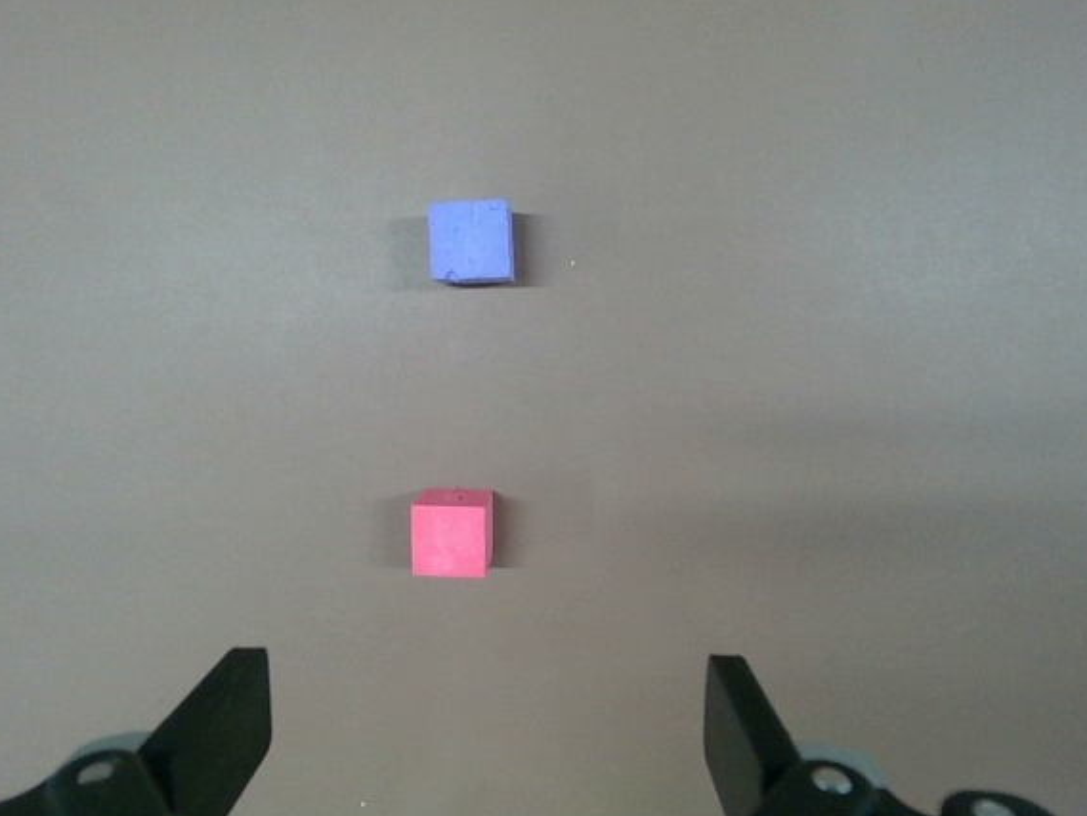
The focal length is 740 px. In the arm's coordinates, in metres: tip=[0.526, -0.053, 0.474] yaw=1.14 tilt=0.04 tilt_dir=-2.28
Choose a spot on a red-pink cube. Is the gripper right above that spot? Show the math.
Red-pink cube: at (449, 518)
Where the gripper would land: (545, 446)
Offset right in the picture ≈ -0.076 m
Offset up in the picture ≈ -0.050 m
Picture right, in the arm's axes = (cos(yaw), sin(yaw)) = (cos(1.14), sin(1.14)) = (0.418, 0.909)
Picture up, in the arm's axes = (-sin(yaw), cos(yaw)) = (-0.909, 0.418)
Move = offset right × picture right + offset up × picture up = -0.076 × (0.418, 0.909) + (-0.050) × (-0.909, 0.418) = (0.014, -0.090) m
Target = tip + move = (0.526, -0.053) + (0.014, -0.090) = (0.540, -0.143) m
Distance to move = √(0.014² + (-0.090)²) = 0.091 m
Lined up (within 0.02 m)? 0.091 ≥ 0.02, so no
